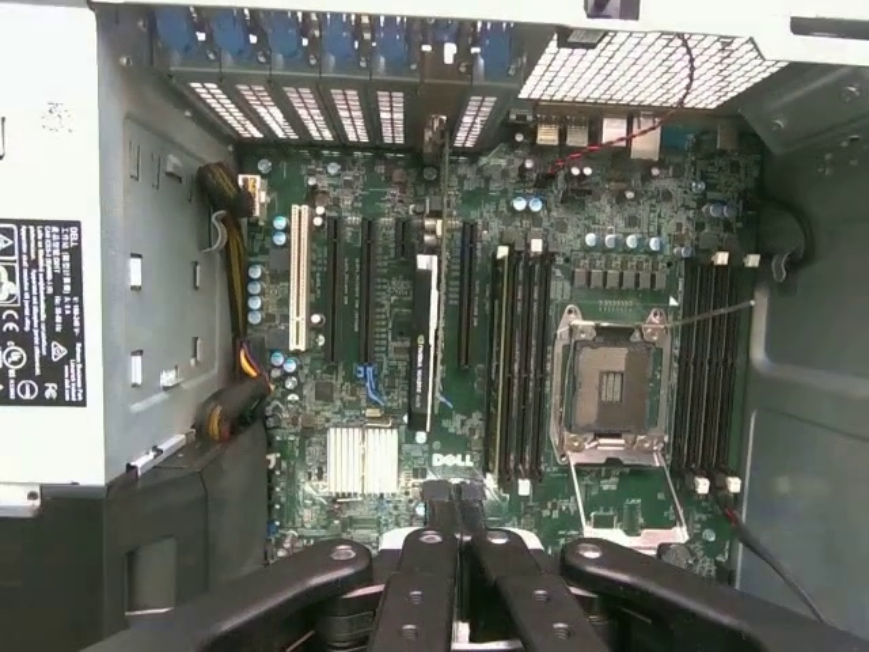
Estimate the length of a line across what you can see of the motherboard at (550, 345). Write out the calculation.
Real size ≈ 31.6 cm
Opposite edges: (249, 331), (744, 354)
Apparent size = √((744 - 249)² + (354 - 331)²) = 496 px
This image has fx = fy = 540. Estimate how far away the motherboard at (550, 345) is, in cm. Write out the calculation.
Depth = focal length · real size / apparent size = 540 · 31.6 / 496 = 34.4 cm
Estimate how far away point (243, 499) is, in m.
0.277
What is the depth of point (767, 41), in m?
0.197
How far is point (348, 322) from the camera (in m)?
0.330
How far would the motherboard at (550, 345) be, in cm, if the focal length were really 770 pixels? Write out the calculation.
Depth = focal length · real size / apparent size = 770 · 31.6 / 496 = 49.1 cm
